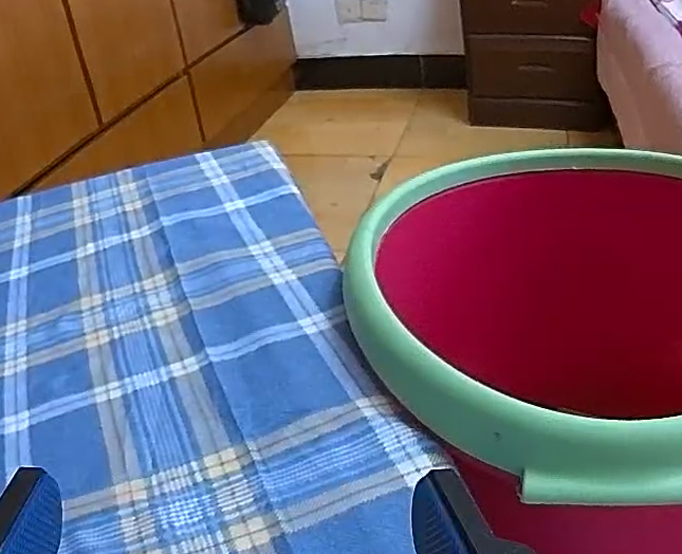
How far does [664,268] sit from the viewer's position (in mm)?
386

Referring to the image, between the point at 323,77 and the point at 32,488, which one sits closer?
the point at 32,488

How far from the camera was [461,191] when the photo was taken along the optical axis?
390 millimetres

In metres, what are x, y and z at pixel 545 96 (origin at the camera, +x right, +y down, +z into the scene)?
(0.610, -0.527, 1.814)

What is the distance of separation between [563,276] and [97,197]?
347mm

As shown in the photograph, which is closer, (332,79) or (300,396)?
(300,396)

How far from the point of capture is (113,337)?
0.33 meters

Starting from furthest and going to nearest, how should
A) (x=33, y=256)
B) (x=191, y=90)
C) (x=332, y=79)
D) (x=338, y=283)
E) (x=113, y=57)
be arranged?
(x=332, y=79) > (x=191, y=90) > (x=113, y=57) > (x=33, y=256) > (x=338, y=283)

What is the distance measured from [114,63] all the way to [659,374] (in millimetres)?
1227

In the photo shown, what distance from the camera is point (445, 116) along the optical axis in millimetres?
2010

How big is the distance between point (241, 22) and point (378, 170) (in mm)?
622

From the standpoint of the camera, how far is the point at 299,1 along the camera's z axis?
2.19m

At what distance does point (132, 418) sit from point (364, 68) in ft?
7.06

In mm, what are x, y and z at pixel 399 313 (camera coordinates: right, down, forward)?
(33, 20, 366)

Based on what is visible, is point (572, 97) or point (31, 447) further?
point (572, 97)

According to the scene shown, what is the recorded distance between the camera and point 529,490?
0.22 metres

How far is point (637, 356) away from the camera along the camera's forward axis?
0.42m

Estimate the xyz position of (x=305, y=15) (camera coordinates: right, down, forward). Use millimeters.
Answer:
(-106, -937, 2214)

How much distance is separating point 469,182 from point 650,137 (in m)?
0.85

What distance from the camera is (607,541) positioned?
245 millimetres

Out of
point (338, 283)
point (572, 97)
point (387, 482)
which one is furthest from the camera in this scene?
point (572, 97)

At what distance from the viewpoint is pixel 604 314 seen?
0.43 metres

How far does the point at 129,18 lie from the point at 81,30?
0.583ft
